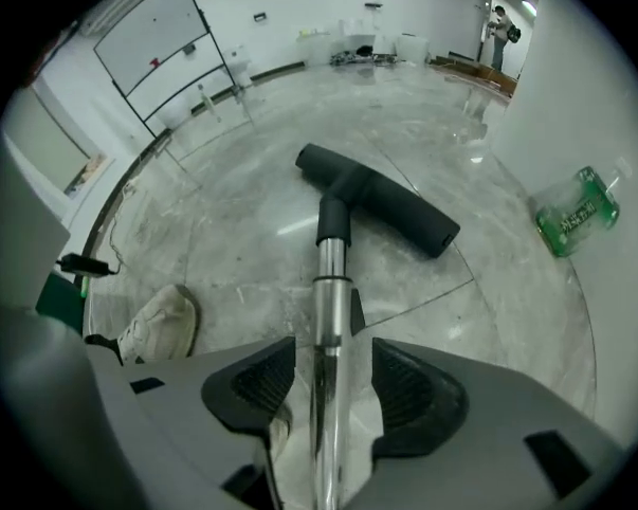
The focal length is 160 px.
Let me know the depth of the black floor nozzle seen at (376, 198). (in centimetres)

17.4

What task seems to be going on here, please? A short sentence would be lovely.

Someone seems to be vacuuming the floor using a hand-held gripper.

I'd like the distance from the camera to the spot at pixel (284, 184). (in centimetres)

26.3

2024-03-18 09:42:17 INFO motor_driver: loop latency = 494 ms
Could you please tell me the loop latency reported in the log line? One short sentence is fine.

The reported loop latency is 494 ms.

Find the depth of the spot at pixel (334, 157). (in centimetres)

20.9

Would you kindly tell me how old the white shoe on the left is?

Can't tell from the photo.

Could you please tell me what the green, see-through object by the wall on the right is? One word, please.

Bottle

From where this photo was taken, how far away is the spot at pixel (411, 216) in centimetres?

15.8

